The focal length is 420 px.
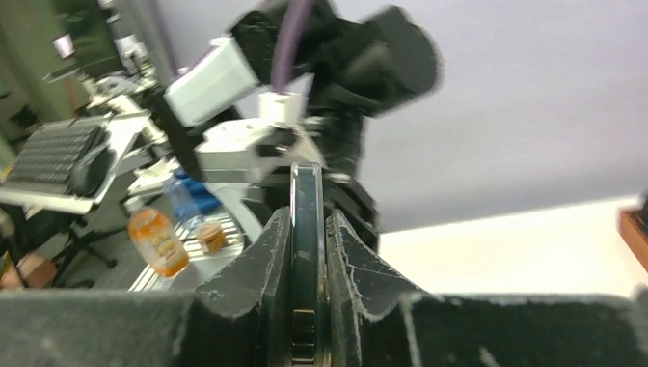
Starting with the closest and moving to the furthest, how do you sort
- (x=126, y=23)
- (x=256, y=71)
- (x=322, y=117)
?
(x=322, y=117) < (x=256, y=71) < (x=126, y=23)

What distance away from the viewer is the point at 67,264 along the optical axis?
2.90 m

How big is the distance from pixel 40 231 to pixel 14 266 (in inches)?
9.97

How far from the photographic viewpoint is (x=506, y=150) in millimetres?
790

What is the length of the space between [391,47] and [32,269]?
319.1 centimetres

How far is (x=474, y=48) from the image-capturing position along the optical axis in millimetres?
699

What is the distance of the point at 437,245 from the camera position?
2.601 ft

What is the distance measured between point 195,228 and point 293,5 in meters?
0.88

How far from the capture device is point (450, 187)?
856mm

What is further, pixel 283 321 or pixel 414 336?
pixel 283 321

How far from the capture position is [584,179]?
79.5 cm

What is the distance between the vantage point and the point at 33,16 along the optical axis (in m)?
4.20

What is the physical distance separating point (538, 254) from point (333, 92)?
54.2 cm

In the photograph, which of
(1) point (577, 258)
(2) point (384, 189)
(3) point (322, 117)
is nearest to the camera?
(3) point (322, 117)

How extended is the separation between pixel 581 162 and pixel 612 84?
15.2 cm

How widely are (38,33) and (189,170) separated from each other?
4965 mm

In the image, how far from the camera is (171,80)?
2.614ft

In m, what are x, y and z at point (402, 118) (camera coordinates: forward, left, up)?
(0.792, -0.149, 0.124)

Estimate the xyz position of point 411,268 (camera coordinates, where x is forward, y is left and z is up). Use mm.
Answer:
(763, -158, -154)

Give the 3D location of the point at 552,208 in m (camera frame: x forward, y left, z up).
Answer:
(0.777, -0.421, -0.045)

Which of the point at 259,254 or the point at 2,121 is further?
the point at 2,121

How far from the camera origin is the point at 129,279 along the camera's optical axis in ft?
8.28
